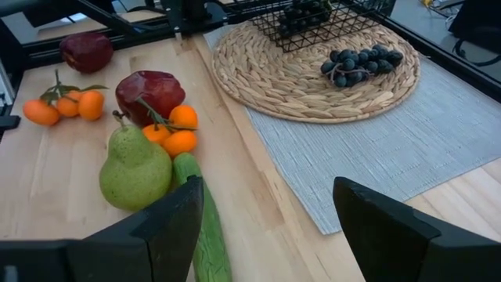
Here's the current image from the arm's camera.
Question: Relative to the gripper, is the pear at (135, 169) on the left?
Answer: Yes

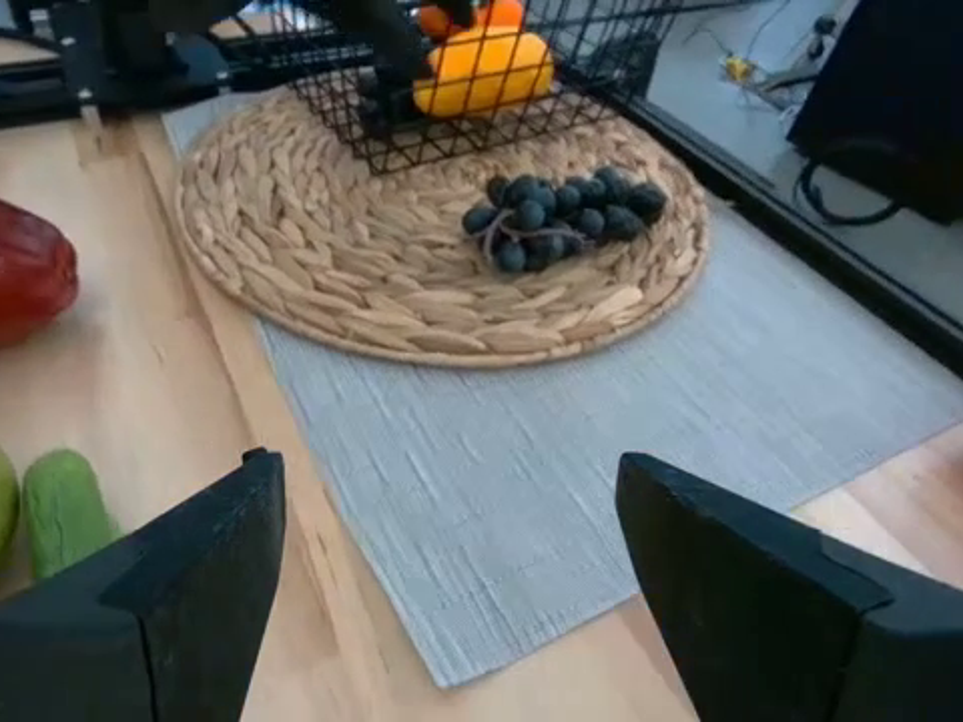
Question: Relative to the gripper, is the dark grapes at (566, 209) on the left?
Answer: No

